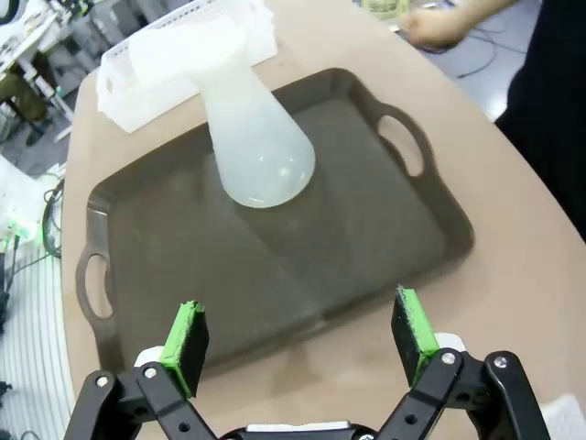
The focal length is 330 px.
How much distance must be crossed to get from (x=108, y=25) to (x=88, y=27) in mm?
217

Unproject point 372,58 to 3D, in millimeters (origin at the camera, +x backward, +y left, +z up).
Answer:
(-423, -111, 239)

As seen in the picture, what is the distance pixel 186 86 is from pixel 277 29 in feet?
0.644

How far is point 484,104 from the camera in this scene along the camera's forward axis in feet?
4.511

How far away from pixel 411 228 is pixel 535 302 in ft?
0.470

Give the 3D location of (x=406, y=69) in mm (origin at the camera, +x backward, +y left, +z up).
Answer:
(-401, -152, 214)

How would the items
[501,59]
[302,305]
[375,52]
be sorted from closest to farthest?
[302,305] → [375,52] → [501,59]

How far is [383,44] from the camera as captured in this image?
43.4 cm

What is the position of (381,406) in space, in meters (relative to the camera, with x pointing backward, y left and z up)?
(-0.245, -0.073, -0.151)

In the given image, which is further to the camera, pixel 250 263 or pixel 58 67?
pixel 58 67

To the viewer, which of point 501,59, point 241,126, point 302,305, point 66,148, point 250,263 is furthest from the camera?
point 66,148

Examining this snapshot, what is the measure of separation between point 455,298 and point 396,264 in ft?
0.207

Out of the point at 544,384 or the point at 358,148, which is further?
the point at 358,148

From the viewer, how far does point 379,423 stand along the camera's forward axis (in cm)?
23.9

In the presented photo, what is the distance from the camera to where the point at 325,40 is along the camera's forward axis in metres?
0.464

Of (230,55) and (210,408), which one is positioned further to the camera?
(210,408)

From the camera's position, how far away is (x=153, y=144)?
44.5cm

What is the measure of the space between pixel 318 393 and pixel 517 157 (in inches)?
12.78

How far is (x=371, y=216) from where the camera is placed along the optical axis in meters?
0.318

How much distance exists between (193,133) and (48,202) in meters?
0.521

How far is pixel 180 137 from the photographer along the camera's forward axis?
1.281 feet

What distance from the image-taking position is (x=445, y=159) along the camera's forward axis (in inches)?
13.00

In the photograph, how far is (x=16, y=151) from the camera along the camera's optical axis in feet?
7.780
